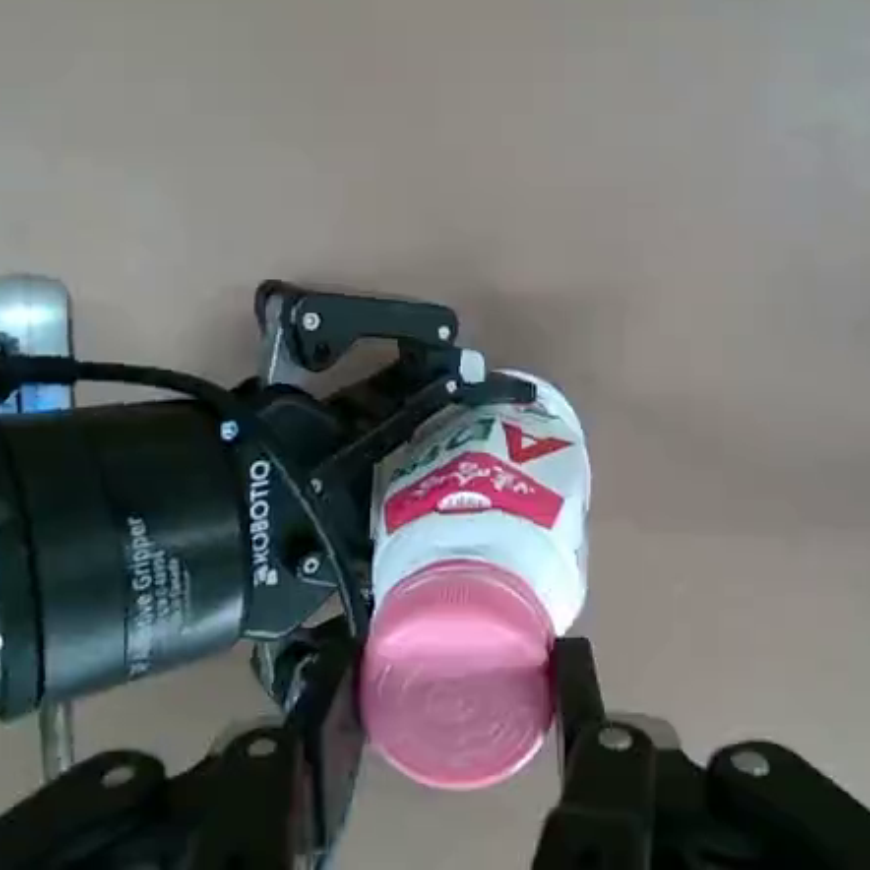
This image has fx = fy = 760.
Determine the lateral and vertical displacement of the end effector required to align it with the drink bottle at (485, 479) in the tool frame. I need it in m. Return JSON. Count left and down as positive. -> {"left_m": -0.003, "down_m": -0.029}
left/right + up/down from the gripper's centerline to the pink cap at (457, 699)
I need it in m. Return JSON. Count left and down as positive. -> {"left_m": 0.000, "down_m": 0.002}
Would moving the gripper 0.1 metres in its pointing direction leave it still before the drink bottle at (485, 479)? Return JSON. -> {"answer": false}
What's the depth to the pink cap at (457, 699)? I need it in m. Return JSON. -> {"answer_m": 0.146}
